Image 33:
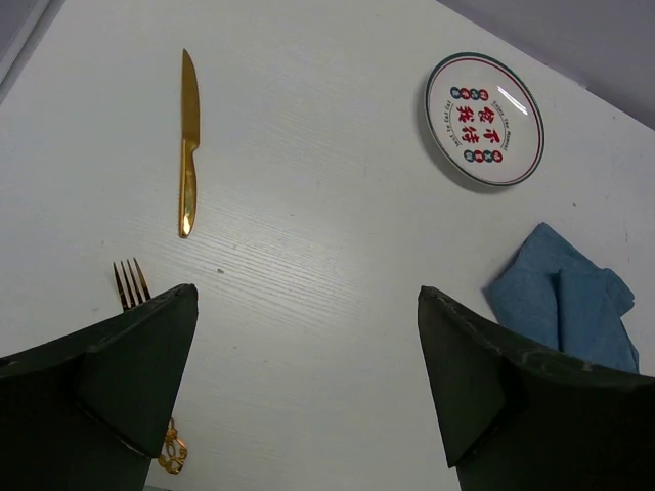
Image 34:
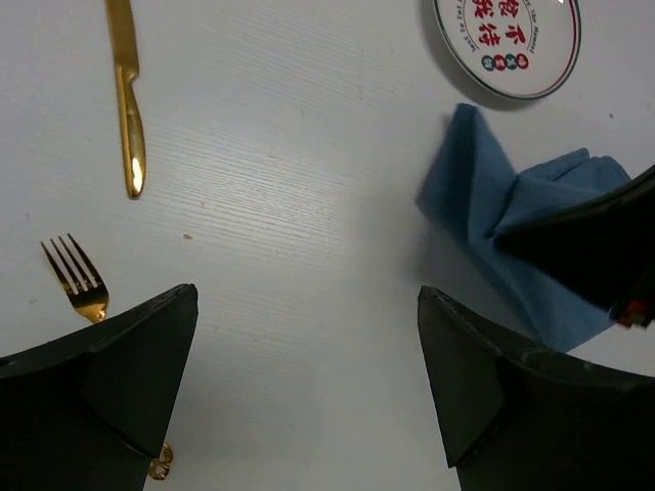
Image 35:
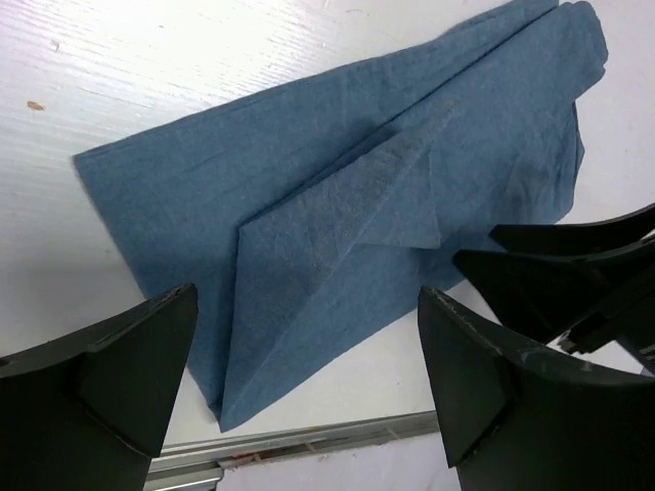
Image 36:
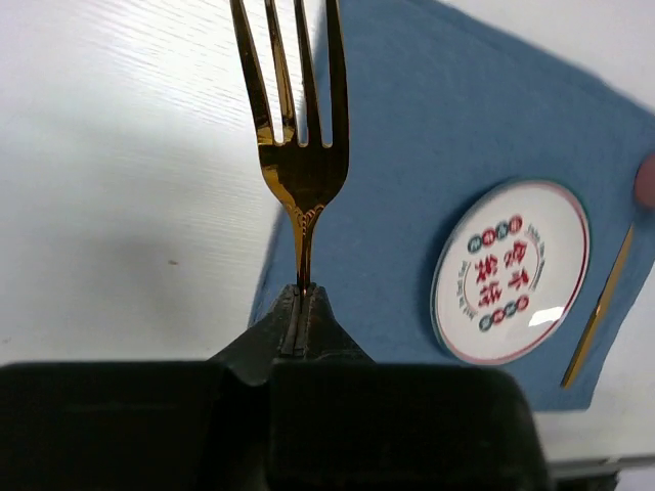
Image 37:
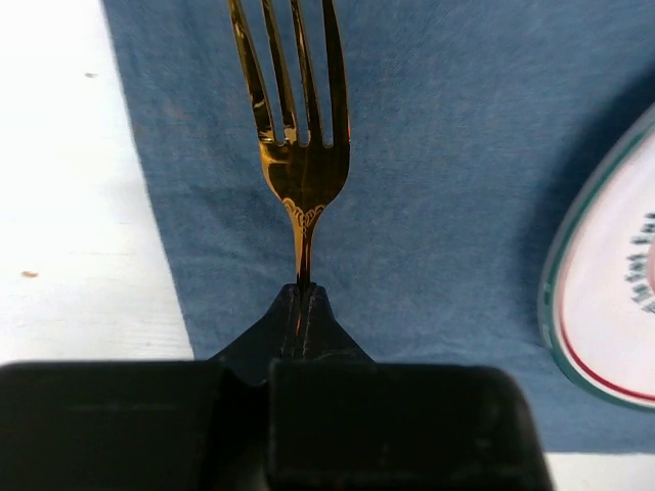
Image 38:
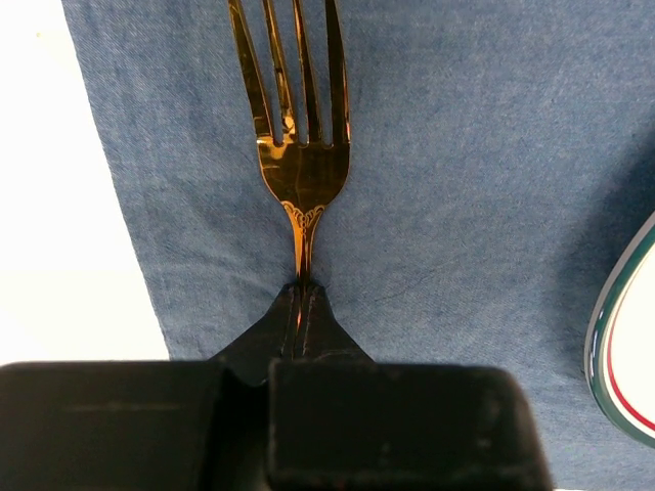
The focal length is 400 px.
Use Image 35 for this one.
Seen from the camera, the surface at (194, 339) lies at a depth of 10 inches.
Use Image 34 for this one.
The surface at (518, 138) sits 17 inches from the camera.
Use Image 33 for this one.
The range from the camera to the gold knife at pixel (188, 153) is 17 inches.
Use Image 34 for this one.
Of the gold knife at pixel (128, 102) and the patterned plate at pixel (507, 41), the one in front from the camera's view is the gold knife.
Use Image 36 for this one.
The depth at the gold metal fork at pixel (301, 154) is 5 inches.
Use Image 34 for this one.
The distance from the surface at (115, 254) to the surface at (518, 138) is 17 inches.
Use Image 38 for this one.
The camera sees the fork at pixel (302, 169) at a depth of 5 inches.
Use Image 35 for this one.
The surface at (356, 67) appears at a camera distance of 10 inches.
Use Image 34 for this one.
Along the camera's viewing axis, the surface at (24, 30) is 12 inches out.
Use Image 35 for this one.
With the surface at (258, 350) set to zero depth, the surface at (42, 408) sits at -8 inches.
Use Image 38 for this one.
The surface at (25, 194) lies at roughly 5 inches from the camera.
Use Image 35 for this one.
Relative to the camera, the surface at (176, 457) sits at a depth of 11 inches.
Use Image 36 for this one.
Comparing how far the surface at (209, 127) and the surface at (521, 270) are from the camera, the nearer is the surface at (209, 127).
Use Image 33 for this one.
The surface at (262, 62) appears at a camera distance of 19 inches.
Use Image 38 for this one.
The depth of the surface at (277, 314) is 4 inches.
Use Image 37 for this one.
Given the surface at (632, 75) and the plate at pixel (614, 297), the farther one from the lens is the plate at pixel (614, 297).
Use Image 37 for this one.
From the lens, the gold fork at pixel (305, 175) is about 5 inches away.
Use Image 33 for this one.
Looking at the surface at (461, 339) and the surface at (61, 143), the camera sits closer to the surface at (461, 339).
